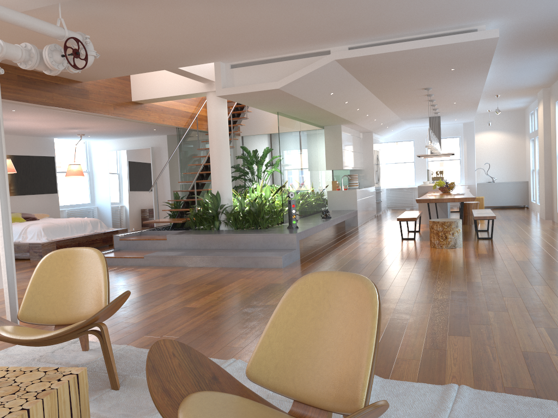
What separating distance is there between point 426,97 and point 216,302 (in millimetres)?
6428

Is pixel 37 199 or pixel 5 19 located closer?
pixel 5 19

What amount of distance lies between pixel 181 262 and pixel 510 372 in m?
4.77

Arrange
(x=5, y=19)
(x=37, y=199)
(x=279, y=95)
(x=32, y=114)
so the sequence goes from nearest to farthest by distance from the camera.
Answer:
(x=5, y=19), (x=279, y=95), (x=32, y=114), (x=37, y=199)

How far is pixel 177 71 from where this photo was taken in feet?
22.0

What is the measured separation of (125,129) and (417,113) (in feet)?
21.9

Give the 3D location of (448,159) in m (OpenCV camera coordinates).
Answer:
(5.22, -1.54, 14.90)

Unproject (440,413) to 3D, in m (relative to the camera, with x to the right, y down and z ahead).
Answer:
(0.74, 0.94, 2.21)

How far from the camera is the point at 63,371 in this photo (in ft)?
5.34

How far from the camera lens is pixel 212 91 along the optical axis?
7.63 m

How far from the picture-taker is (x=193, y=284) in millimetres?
5436

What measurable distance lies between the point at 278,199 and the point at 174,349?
273 inches

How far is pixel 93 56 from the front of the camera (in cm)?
429

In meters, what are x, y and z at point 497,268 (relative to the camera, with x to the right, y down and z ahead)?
(2.47, 0.67, 5.46)

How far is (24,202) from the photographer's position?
10364 mm

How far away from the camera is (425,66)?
21.1 feet

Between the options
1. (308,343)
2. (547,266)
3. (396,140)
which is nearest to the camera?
(308,343)

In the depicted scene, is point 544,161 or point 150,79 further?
point 544,161

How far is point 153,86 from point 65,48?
4.18 meters

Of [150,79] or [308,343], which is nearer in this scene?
[308,343]

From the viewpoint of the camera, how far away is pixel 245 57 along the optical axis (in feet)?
20.3

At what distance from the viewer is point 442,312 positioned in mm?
3848

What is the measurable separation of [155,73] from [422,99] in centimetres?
498
